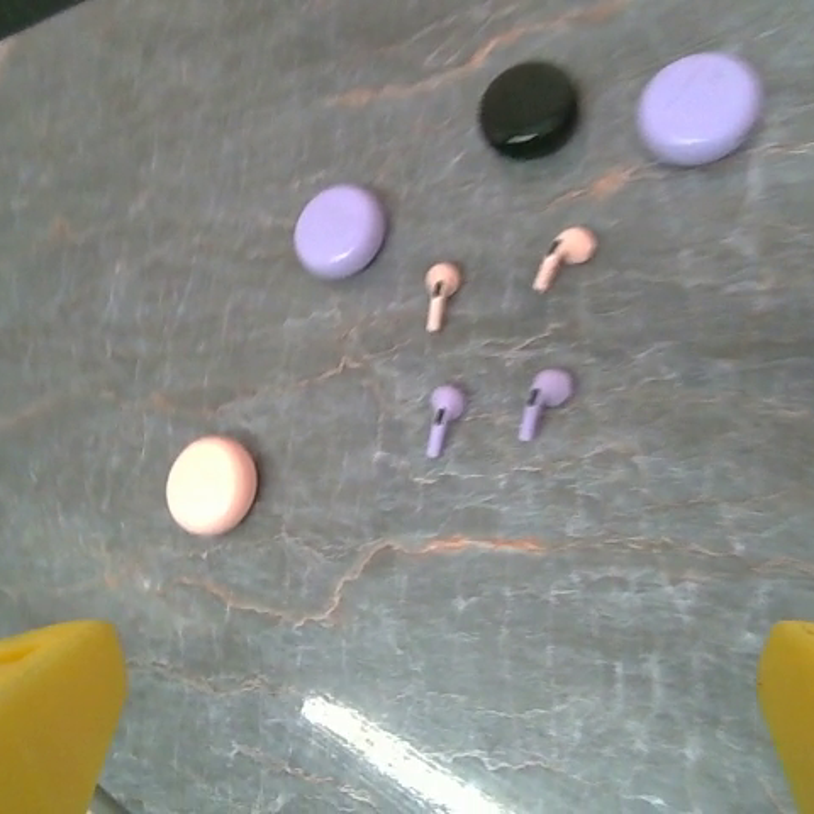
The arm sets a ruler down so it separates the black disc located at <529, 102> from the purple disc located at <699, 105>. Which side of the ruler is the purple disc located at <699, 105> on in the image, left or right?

Right

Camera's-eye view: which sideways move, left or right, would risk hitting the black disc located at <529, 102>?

Right

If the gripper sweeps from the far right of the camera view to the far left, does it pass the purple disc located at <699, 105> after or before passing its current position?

Before

